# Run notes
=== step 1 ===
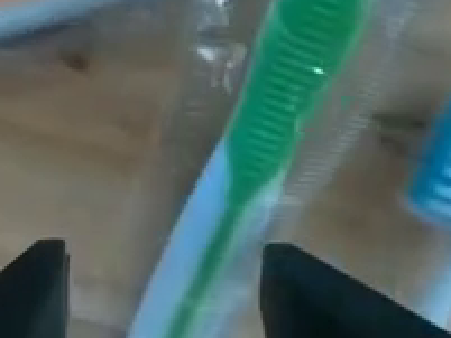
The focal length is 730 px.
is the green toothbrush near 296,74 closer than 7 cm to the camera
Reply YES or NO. NO
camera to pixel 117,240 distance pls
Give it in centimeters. 12.3
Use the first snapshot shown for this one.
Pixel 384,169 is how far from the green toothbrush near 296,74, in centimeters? 2.4
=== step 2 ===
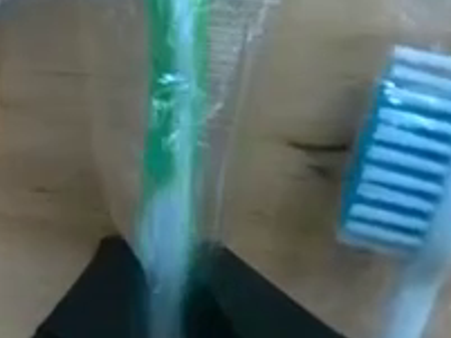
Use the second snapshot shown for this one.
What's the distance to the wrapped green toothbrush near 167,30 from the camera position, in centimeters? 9.7
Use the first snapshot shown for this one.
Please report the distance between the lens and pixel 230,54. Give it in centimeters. 11.3
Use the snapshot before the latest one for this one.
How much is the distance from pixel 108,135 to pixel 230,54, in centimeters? 2.3
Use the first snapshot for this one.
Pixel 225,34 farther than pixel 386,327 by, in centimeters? 3.3
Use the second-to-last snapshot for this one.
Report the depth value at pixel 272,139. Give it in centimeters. 11.7
